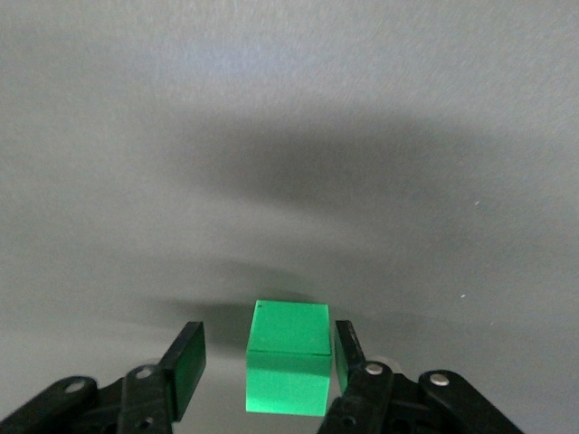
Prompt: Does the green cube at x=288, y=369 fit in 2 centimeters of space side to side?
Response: No

